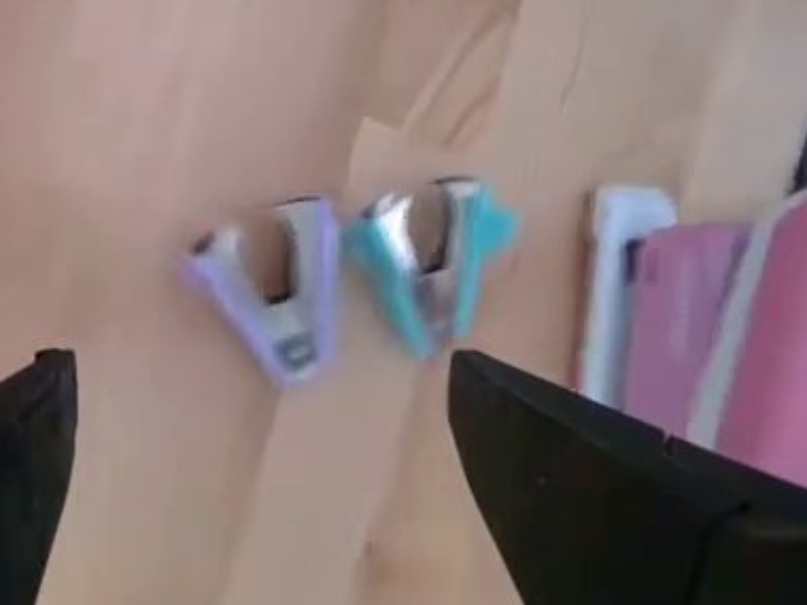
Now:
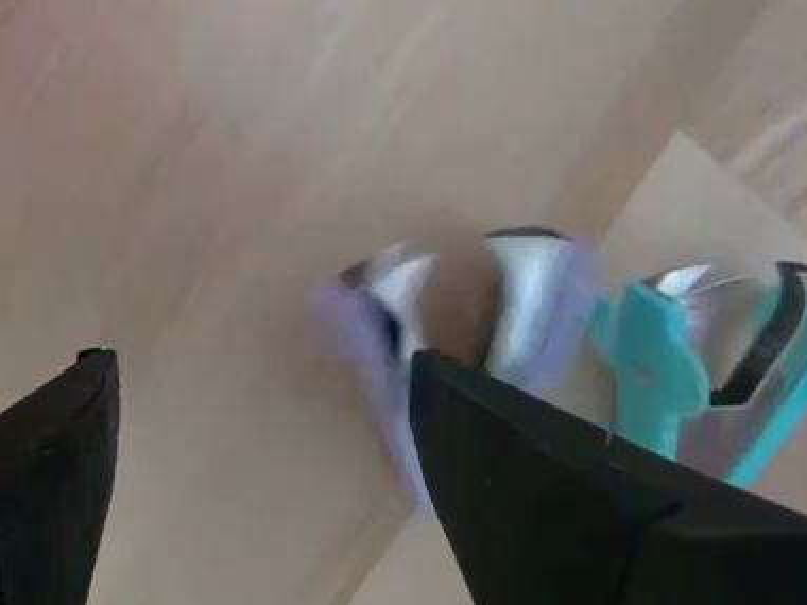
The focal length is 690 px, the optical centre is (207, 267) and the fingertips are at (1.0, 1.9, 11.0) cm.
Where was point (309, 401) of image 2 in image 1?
[194, 331]
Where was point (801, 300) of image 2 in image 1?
[453, 201]
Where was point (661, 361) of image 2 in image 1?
[389, 259]
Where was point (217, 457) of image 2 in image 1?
[148, 382]
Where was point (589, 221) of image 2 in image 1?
[328, 182]
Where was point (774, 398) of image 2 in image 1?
[463, 259]
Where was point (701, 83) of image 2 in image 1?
[368, 85]
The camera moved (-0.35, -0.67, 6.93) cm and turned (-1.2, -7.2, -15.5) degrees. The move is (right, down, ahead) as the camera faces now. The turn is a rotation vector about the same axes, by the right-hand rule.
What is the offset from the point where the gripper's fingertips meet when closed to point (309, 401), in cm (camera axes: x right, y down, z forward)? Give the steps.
In image 1: (194, 331)
Lens distortion: small
Without the rotation = (194, 331) rotated by (1.2, 7.2, 15.5) degrees = (265, 323)
Parallax in y = 323 - 401 = -78 px
Pixels from centre = 323 - 267 = 56 px
Depth = (focal length * move down - pixels from centre * move ahead) / parallax = (690 * (-0.67) - 56 * 6.93) / (-78) = (-462.3 - 388.08) / (-78) = -850.38 / (-78) = 10.9 cm
Right of the camera = (x - centre x) * depth / focal length = (309 - 207) * 10.9 / 690 = 1.6 cm
Down from the camera = (y - centre y) * depth / focal length = (401 - 267) * 10.9 / 690 = 2.1 cm
Offset = (right, down, depth) - fingertips = (1.6, 2.1, 10.9) - (1.0, 1.9, 11.0) = (0.6, 0.2, -0.1) cm
Between the fingers? yes
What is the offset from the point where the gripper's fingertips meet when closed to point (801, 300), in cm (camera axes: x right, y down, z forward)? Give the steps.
In image 1: (453, 201)
Lens distortion: small
Without the rotation = (453, 201) rotated by (1.2, 7.2, 15.5) degrees = (567, 267)
Parallax in x = 567 - 801 = -234 px
Pixels from centre = 567 - 207 = 360 px
Depth = (focal length * move right - pixels from centre * move ahead) / parallax = (690 * (-0.35) - 360 * 6.93) / (-234) = (-241.5 - 2494.8) / (-234) = -2736.3 / (-234) = 11.7 cm
Right of the camera = (x - centre x) * depth / focal length = (801 - 207) * 11.7 / 690 = 10.1 cm
Down from the camera = (y - centre y) * depth / focal length = (300 - 267) * 11.7 / 690 = 0.6 cm
Offset = (right, down, depth) - fingertips = (10.1, 0.6, 11.7) - (1.0, 1.9, 11.0) = (9.1, -1.3, 0.7) cm
Between the fingers? no
